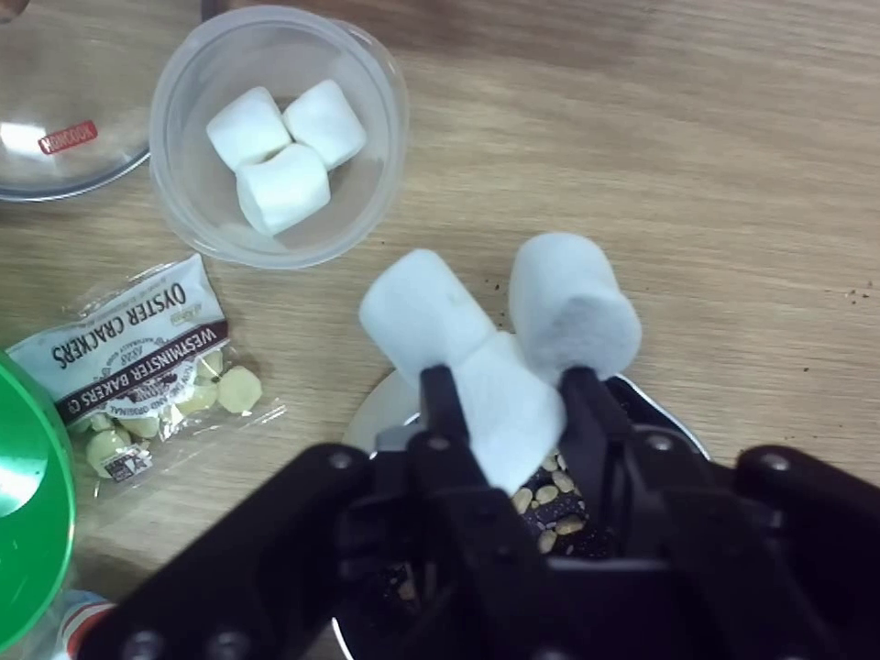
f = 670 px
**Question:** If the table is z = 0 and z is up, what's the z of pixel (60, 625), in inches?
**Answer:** It's 1.3 inches up.

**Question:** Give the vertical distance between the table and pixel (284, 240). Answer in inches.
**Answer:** Its height is 1.7 inches.

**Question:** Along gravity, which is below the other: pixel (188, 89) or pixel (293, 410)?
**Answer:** Pixel (293, 410) is lower.

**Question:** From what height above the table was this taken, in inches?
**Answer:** It's 12.4 inches up.

